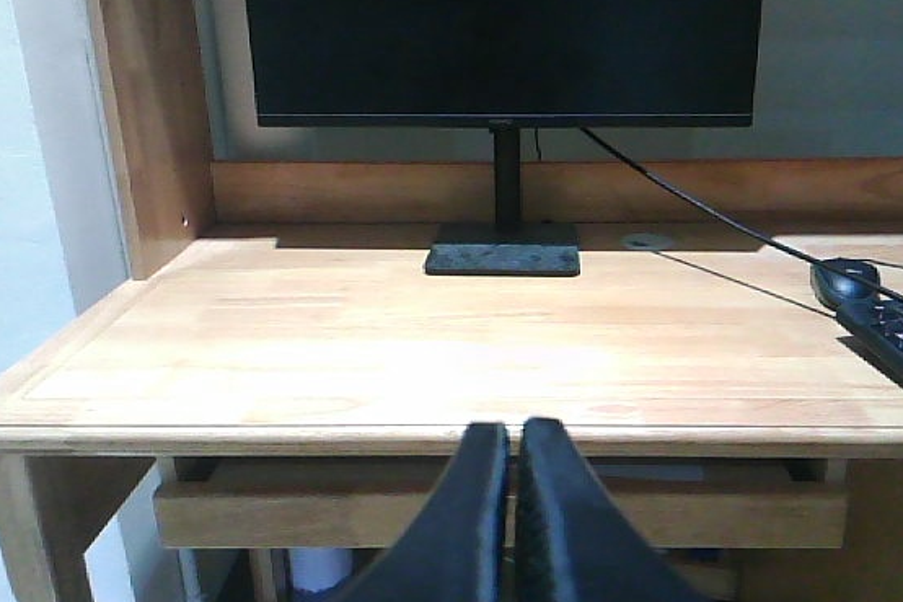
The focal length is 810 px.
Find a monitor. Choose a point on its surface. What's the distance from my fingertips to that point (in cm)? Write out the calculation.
Where the fingertips would meet: pixel (518, 476), depth: about 12.0 cm
Monitor: pixel (501, 8), depth: about 82.4 cm
Ahead = object depth - fingertip depth = 82.4 - 12.0 = 70.4 cm
Right of the fingertips: about -1.8 cm
Down from the fingertips: about -30.0 cm
Total distance = sqrt(ahead^2 + right^2 + down^2) = sqrt(70.4^2 + (-1.8)^2 + (-30.0)^2) = 76.5 cm
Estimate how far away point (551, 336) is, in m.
0.724
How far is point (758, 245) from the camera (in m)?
0.984
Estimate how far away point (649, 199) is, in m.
1.083
